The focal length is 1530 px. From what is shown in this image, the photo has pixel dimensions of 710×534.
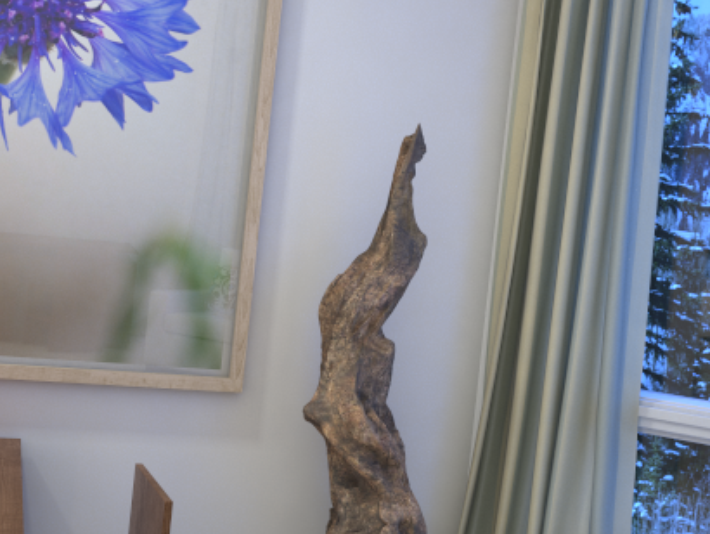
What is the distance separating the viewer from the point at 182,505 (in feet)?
11.8

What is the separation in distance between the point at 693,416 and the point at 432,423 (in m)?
0.64

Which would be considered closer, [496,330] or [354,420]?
[354,420]

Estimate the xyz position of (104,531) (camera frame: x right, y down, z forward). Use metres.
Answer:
(-0.56, 0.60, 3.57)

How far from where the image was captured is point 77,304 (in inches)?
138

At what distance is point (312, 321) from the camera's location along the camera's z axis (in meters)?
3.63

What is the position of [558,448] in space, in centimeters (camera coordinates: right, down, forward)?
(47, 42, 352)

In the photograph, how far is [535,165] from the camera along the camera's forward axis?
3.64 m

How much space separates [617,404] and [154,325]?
1070 millimetres

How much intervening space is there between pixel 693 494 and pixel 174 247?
4.30 ft

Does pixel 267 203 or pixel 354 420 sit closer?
pixel 354 420

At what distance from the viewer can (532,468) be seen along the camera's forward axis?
3617mm

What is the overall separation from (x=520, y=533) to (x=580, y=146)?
92 centimetres

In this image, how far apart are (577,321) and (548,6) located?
742mm

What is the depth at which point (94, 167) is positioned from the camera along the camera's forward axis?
11.4 ft

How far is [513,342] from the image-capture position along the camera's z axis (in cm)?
367

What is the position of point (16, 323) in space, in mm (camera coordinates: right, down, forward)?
(-742, 123, 3479)

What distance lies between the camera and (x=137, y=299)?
3.53 metres

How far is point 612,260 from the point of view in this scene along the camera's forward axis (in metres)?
3.47

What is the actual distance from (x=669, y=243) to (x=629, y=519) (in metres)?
0.65
